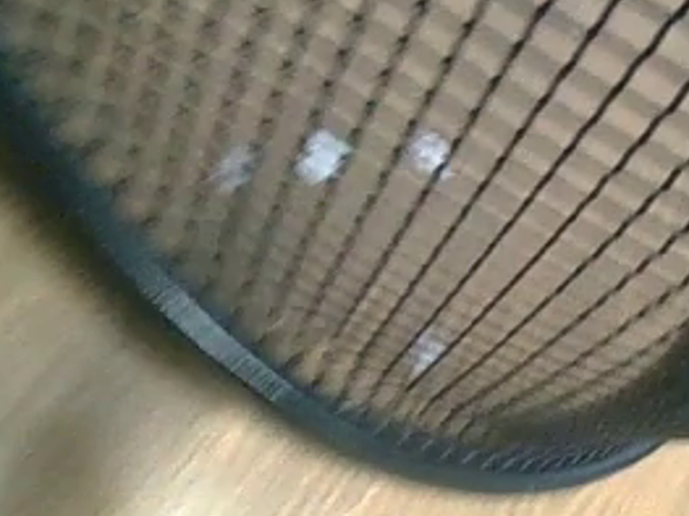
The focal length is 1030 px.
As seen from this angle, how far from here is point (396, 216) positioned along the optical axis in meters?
0.135

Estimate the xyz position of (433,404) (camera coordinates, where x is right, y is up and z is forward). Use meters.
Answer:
(0.012, -0.020, 0.139)

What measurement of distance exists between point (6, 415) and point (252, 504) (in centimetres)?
3.1

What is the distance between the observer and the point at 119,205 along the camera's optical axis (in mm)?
105

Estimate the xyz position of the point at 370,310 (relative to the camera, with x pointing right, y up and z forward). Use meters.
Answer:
(0.004, -0.007, 0.131)

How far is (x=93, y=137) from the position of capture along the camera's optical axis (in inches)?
4.11

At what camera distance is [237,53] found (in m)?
0.117

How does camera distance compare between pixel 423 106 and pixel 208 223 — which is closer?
pixel 208 223

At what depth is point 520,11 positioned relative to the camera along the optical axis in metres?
0.155

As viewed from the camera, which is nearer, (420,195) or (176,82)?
(176,82)

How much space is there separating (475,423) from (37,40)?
0.250 ft

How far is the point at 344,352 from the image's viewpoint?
0.128 metres

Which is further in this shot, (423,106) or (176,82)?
(423,106)

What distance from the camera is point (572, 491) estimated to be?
165 mm

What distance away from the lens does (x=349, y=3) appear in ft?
0.427

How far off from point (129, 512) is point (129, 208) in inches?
1.20

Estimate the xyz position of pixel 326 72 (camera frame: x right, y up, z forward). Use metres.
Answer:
(-0.002, 0.022, 0.127)

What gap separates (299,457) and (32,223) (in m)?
0.042

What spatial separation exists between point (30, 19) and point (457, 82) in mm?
62

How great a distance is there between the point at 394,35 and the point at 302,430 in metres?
0.052

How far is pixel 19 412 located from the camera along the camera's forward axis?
0.321ft
